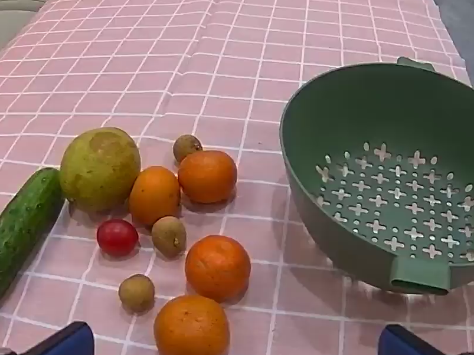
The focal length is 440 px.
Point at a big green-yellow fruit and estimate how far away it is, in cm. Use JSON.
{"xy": [100, 169], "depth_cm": 31.1}
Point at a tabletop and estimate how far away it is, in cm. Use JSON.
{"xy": [219, 20], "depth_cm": 54.7}
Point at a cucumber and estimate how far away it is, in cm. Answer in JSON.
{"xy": [7, 247], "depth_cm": 29.7}
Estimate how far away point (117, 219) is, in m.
0.318
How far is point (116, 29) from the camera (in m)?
0.552
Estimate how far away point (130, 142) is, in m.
0.332
